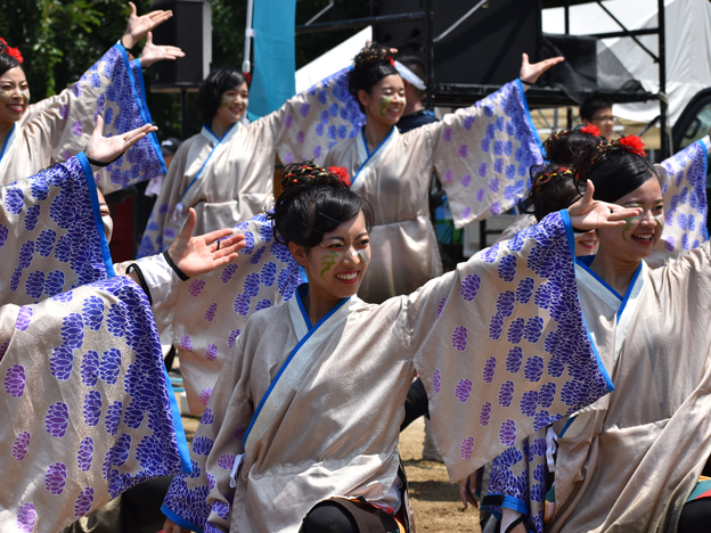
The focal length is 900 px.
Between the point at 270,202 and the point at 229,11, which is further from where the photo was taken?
the point at 229,11

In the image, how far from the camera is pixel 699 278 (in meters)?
2.32

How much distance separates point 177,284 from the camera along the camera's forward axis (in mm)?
2648

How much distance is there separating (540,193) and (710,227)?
125 inches

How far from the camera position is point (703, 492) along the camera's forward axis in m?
2.12

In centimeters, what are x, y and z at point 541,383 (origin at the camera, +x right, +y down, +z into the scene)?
(45, 28, 219)

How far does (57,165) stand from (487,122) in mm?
2169

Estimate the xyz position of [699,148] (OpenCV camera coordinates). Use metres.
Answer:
(1.37, -0.47, 3.60)

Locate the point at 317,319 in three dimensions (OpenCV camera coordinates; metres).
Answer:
(-0.10, 0.13, 2.26)

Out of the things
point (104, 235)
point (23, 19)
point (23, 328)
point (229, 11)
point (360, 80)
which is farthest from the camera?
point (229, 11)

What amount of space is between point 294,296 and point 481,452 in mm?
605

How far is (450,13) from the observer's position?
518 cm

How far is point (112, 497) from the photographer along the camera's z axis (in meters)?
2.15

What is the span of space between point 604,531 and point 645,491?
0.45 feet

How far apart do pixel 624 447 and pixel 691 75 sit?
8832mm

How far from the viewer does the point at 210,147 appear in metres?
4.69

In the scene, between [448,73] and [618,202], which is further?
[448,73]

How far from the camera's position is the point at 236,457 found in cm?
220

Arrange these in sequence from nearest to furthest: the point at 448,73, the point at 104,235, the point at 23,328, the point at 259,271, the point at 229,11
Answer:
1. the point at 23,328
2. the point at 104,235
3. the point at 259,271
4. the point at 448,73
5. the point at 229,11

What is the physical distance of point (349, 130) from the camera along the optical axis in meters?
4.50

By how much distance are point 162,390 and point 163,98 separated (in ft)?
34.4

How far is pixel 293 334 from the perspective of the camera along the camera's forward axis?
87.8 inches

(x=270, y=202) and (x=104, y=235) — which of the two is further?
(x=270, y=202)
